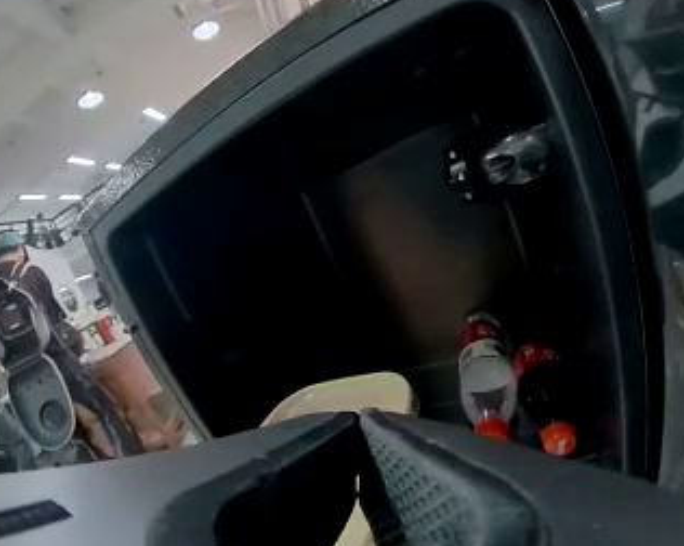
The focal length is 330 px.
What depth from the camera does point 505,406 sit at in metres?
0.361

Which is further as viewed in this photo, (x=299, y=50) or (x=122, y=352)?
(x=122, y=352)

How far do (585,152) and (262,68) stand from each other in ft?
0.554

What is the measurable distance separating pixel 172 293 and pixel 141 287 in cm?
3.4

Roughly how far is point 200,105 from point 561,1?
199 mm

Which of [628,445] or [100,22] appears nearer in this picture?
[628,445]

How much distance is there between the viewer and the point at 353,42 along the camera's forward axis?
0.139 meters

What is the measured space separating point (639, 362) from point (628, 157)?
0.118 metres

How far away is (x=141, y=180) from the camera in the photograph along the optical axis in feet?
0.744

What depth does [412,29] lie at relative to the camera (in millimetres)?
130

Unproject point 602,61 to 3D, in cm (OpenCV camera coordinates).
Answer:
(9.9, -7.9, 9.0)

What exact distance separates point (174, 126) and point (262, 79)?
0.256ft

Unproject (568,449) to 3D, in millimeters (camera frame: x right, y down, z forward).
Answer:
(223, 180, 270)

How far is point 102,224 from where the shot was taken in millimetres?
268

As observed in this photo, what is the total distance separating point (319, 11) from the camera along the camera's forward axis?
0.138m

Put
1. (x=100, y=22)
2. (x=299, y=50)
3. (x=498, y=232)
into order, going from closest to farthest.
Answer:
(x=299, y=50), (x=498, y=232), (x=100, y=22)

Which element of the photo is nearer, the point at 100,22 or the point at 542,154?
the point at 542,154

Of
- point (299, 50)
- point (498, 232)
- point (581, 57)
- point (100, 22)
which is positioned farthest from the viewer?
point (100, 22)

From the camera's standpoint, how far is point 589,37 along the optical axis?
89 mm

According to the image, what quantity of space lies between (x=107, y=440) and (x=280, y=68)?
2518 millimetres

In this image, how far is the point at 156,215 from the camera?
292 millimetres

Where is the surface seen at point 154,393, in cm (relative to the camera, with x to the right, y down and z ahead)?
(-136.9, 89.0, 219.2)

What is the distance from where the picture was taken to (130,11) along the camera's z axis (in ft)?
5.843
